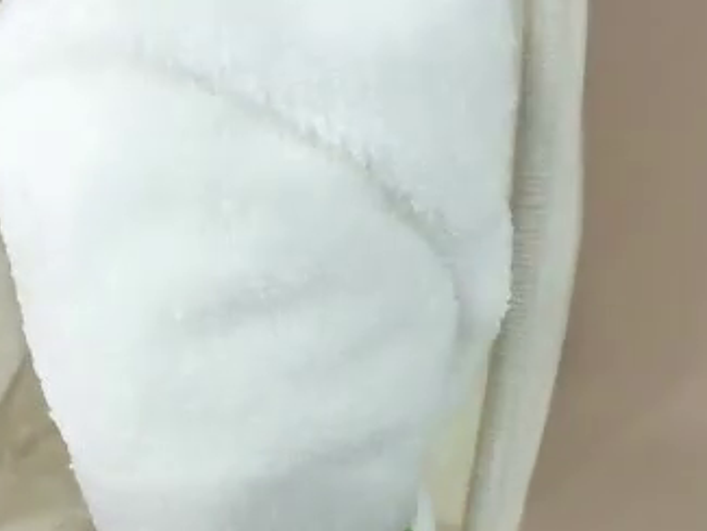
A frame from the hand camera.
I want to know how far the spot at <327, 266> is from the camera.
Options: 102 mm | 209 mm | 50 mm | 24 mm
102 mm
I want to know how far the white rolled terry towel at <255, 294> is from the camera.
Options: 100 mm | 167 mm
100 mm
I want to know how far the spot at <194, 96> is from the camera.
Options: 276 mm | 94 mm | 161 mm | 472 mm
94 mm
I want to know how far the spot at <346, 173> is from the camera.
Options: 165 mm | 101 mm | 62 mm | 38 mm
101 mm
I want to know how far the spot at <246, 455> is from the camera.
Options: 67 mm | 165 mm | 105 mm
105 mm
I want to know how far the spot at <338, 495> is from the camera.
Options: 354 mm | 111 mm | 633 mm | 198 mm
111 mm
